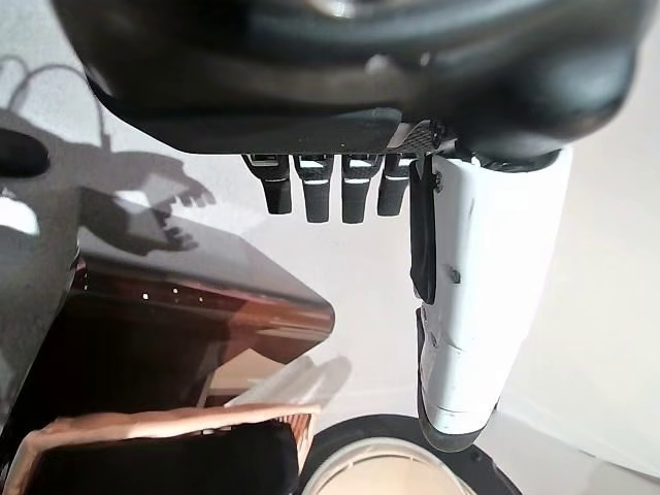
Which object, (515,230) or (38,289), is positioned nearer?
(515,230)

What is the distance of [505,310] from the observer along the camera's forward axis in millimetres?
79

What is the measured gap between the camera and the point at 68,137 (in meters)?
0.522

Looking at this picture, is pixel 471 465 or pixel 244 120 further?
pixel 471 465

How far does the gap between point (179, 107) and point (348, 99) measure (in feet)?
0.100

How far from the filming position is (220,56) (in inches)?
2.06

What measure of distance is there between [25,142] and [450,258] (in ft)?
2.106

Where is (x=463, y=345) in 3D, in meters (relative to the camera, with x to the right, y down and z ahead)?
(0.032, 0.027, 0.086)

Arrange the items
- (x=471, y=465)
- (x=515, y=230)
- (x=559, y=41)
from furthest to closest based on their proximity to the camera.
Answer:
(x=471, y=465)
(x=515, y=230)
(x=559, y=41)

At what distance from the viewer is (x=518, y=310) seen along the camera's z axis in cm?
7.9

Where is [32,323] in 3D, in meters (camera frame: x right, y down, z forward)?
(-0.483, 0.128, 0.523)

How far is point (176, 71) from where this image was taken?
55 mm

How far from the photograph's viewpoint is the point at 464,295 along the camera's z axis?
0.078 metres

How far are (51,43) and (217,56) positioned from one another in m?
0.658

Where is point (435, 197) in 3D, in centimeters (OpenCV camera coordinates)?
(2.3, -1.1, 8.1)

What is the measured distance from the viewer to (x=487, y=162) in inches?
2.74

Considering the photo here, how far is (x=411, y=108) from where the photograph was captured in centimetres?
6.3

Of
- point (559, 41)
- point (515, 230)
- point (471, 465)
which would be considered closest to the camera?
point (559, 41)

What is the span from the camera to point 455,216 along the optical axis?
0.073 metres

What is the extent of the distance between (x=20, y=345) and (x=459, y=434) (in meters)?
0.681

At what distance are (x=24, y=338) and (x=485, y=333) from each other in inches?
27.43

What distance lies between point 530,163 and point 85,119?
668mm

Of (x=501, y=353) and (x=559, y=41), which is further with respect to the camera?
(x=501, y=353)
